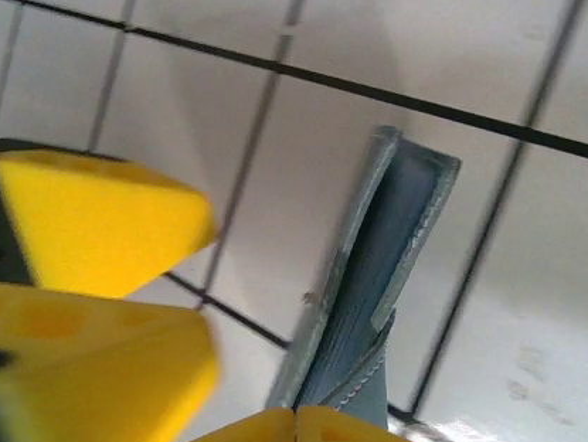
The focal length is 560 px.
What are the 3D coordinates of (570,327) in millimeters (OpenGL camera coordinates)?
(78, -30, -159)

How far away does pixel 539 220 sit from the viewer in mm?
167

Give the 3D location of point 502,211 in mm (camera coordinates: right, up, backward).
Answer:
(64, 3, -174)

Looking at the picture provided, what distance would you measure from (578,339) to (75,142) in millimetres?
249

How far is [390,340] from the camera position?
0.627 ft

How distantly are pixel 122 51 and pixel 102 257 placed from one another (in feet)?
0.486

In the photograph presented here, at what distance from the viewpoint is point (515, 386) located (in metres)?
0.167

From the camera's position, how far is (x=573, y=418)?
15.9 cm

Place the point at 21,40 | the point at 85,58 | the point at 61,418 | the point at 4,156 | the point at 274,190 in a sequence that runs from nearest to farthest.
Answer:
1. the point at 61,418
2. the point at 4,156
3. the point at 274,190
4. the point at 85,58
5. the point at 21,40

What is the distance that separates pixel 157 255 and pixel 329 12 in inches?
4.45

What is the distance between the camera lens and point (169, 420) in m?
0.092

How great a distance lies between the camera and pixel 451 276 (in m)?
0.180

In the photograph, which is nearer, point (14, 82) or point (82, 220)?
point (82, 220)

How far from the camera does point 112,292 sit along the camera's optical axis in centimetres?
17.0

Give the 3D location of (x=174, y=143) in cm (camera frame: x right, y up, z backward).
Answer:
(-5.4, 3.5, -25.3)

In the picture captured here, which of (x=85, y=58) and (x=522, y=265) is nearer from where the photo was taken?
(x=522, y=265)

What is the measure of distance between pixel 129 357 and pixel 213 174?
16.0 centimetres

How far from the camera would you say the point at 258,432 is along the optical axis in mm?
80

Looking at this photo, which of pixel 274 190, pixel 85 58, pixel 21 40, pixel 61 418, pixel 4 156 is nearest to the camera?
pixel 61 418

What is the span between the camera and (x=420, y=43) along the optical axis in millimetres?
191

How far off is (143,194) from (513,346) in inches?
4.64

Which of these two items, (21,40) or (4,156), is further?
(21,40)

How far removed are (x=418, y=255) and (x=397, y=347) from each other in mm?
32
